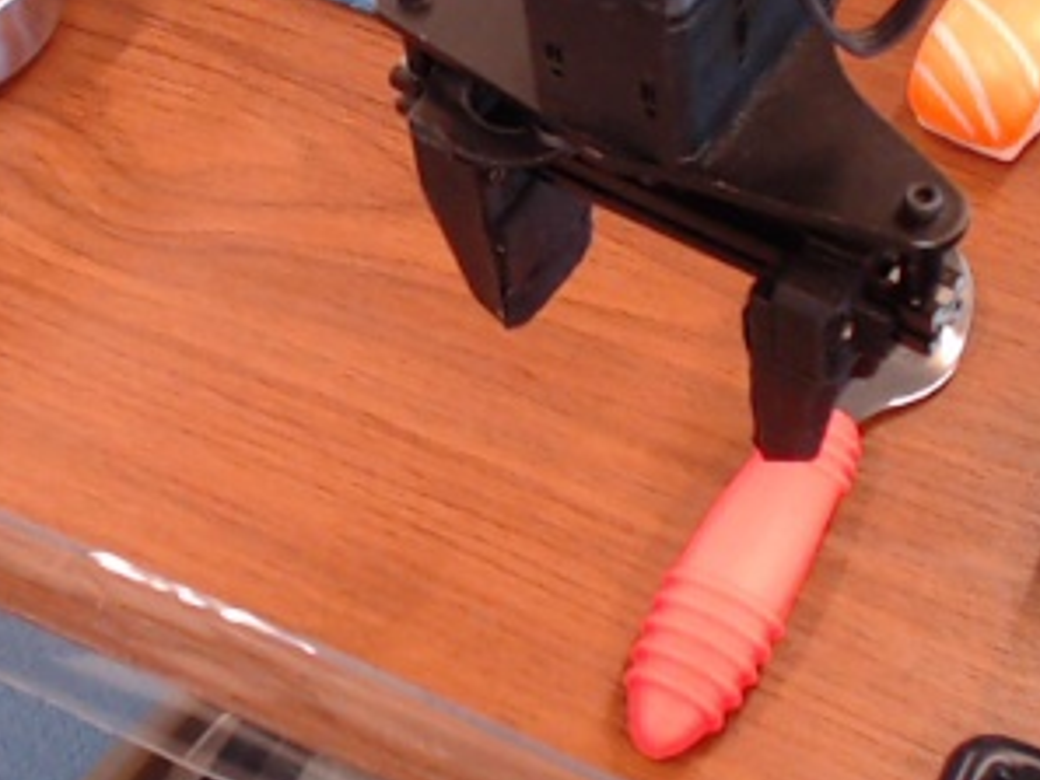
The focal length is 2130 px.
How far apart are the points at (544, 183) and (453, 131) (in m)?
0.028
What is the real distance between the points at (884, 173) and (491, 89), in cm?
6.8
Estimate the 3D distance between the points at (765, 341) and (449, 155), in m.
0.059
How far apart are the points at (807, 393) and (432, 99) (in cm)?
7.6
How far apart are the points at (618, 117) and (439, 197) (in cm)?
5.4
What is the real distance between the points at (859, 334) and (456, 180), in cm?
7.1
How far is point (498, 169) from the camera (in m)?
0.344
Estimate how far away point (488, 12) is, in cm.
33.7
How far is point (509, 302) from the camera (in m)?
0.372
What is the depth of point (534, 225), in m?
0.366
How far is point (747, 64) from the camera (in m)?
0.310
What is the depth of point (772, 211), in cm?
30.8
